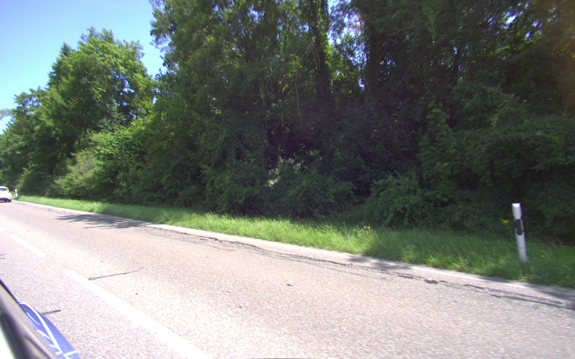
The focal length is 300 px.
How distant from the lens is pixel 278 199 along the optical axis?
1355 cm

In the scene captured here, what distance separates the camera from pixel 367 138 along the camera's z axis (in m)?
12.5

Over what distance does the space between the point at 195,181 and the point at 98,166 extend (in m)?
15.6

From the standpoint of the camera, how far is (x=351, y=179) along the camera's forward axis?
39.4 ft

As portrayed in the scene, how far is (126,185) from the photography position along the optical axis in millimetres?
22795

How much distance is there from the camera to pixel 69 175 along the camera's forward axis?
29386 mm

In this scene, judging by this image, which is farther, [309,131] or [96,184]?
[96,184]

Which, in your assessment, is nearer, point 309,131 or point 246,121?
point 246,121

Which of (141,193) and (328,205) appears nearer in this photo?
(328,205)

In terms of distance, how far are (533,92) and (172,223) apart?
11914mm

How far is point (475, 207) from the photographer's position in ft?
27.5

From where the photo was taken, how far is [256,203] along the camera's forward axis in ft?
44.3

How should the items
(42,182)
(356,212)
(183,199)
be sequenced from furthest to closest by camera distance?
(42,182) → (183,199) → (356,212)

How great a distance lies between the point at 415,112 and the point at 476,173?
11.7ft

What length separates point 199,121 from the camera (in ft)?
54.5

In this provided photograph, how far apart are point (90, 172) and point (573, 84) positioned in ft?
103

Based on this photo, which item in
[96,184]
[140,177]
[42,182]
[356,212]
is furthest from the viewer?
[42,182]

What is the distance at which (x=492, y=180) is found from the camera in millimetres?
9460

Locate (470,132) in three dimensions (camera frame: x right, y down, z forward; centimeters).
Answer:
(573, -138, 913)

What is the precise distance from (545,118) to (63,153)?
50.4 meters

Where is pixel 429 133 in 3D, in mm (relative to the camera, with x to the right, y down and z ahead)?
(5329, -1602, 10909)

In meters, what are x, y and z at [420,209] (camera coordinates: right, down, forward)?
(4.19, 0.92, 9.09)

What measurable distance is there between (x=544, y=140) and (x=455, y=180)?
3.91 metres
